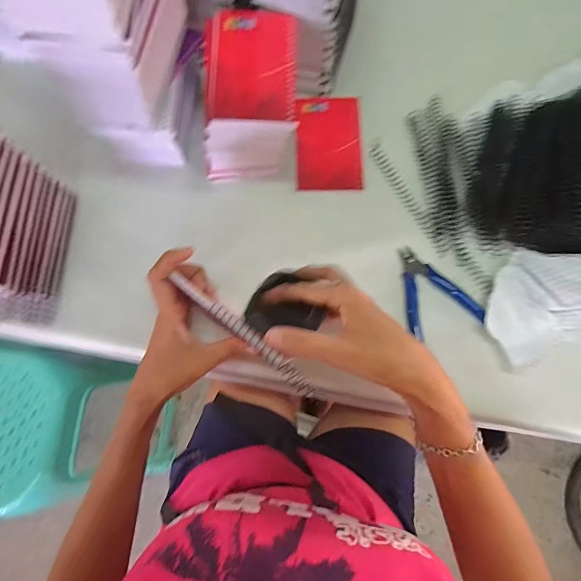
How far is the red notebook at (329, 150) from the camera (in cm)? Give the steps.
Edges: (329, 97), (329, 190)
Real size ≈ 11.5 cm
Size in the image = 190 - 97 = 93 px
Focal length ≈ 370 px
Depth = focal length * real size / size in the image = 370 * 11.5 / 93 = 45.8 cm
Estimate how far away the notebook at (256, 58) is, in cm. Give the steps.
Edges: (249, 8), (249, 119)
Real size ≈ 11.1 cm
Size in the image = 119 - 8 = 111 px
Depth = focal length * real size / size in the image = 370 * 11.1 / 111 = 37.0 cm
